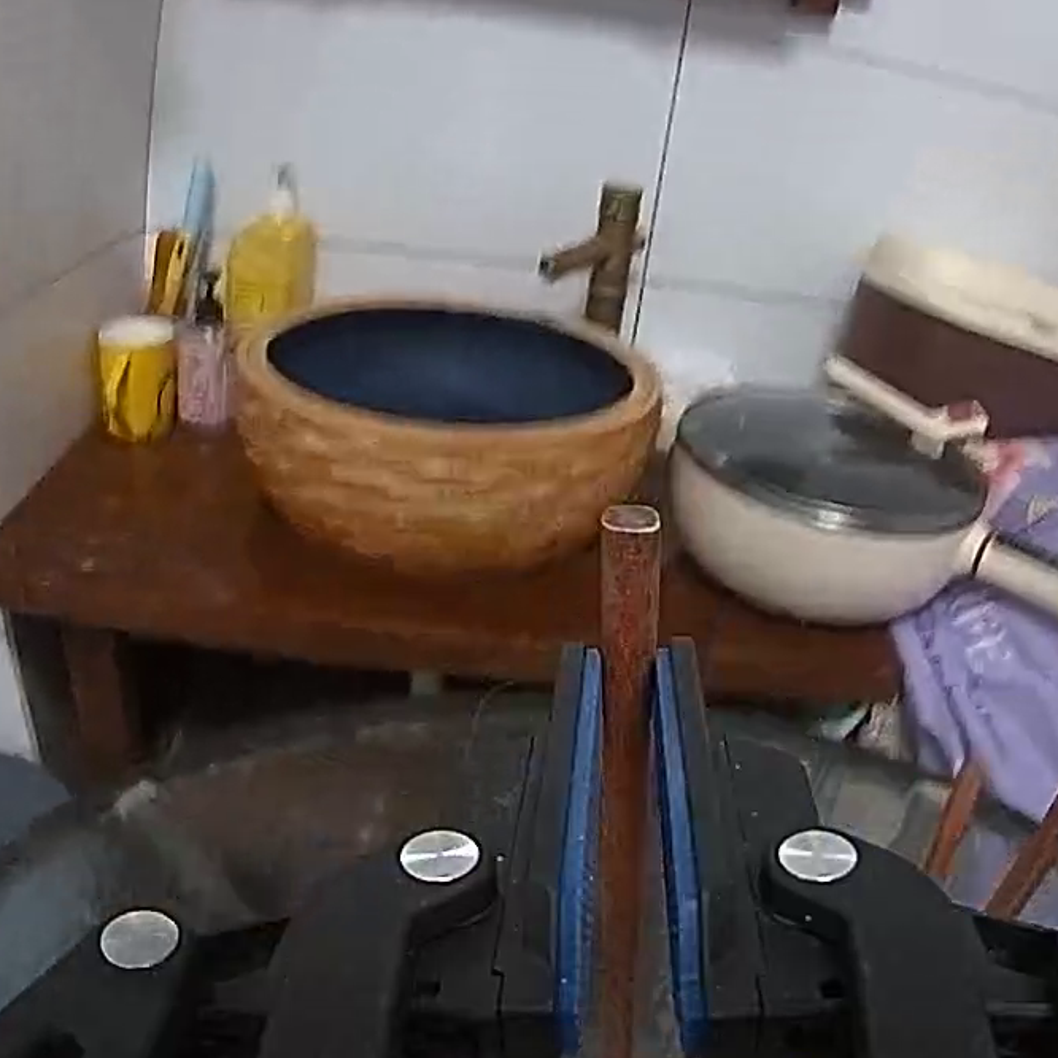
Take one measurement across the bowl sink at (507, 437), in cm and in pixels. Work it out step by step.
True size ≈ 35.0 cm
Opposite edges: (235, 437), (655, 437)
Apparent size = 655 - 235 = 420 px
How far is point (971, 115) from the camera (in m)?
1.087
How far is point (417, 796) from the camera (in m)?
0.553
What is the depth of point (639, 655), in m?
0.119
